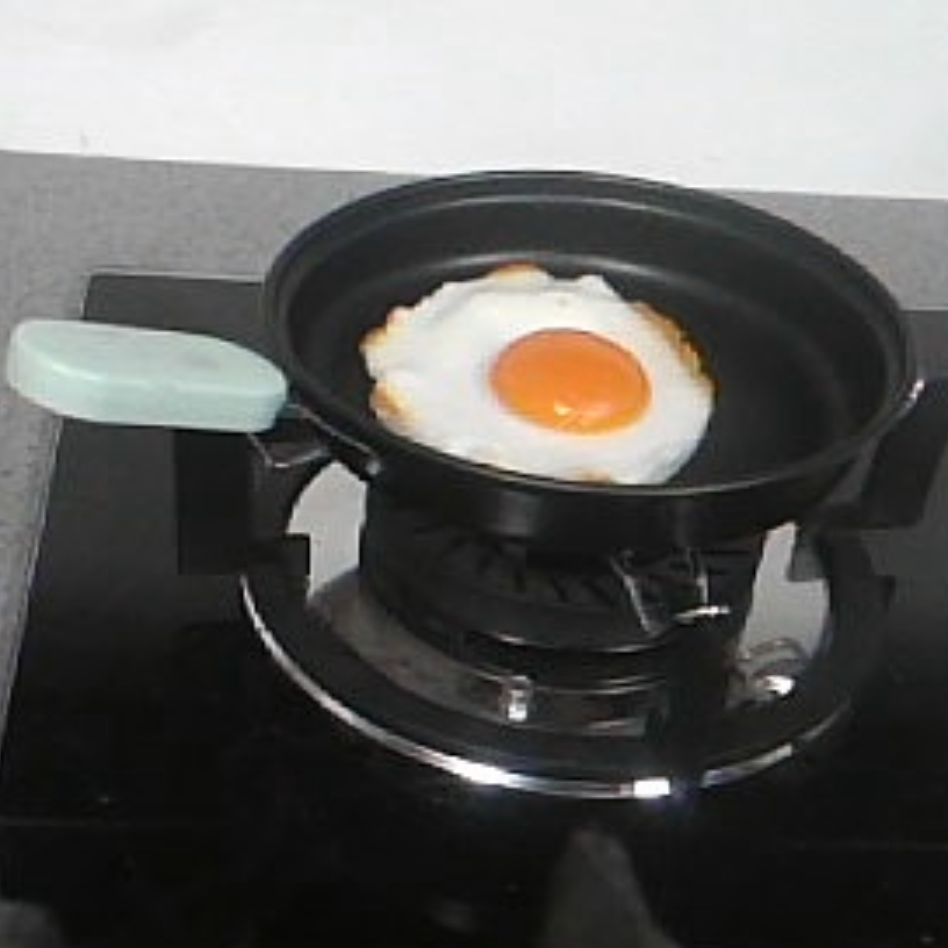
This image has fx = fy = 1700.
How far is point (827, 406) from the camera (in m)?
0.437
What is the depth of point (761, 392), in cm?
45.4
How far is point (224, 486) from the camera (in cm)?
43.9
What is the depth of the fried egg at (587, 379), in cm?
43.9
